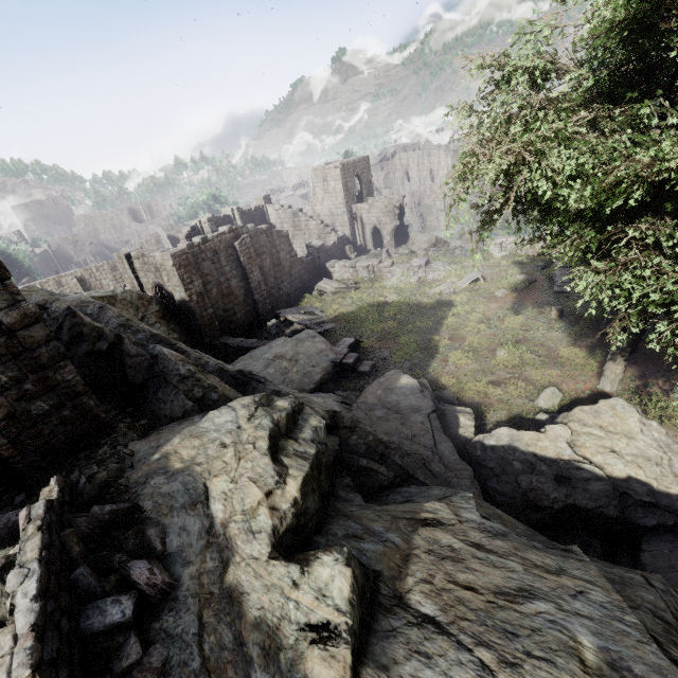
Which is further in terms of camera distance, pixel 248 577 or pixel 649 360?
pixel 649 360

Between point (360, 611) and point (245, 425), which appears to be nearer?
point (360, 611)

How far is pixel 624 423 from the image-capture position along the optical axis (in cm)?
842

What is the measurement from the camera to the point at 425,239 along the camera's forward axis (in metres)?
34.0

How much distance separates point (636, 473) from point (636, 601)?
5470mm

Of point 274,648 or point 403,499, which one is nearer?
point 274,648

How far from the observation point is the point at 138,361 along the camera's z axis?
7.42 m

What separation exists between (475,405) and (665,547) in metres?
6.64

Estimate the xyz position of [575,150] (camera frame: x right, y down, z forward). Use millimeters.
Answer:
(4895, -3887, 7008)

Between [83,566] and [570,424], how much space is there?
33.5ft

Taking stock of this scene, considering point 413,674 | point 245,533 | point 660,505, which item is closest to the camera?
point 413,674

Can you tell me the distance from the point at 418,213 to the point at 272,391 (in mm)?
66383

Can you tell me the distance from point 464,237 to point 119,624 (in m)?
39.3

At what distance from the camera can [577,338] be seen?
15.3 meters

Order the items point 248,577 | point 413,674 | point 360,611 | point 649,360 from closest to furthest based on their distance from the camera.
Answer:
point 413,674
point 360,611
point 248,577
point 649,360

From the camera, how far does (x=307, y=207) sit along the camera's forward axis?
41.9 m

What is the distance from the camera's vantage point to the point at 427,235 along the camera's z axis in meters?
34.3

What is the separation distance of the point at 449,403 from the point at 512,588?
1030 cm

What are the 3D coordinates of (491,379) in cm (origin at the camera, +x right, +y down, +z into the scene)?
(639, 171, 1425)

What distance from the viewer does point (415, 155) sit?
66312mm

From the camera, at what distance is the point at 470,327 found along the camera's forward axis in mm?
18125

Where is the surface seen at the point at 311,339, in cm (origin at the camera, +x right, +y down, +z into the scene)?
(-147, 3, 1841)

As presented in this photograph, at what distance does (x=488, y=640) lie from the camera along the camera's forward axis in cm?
295
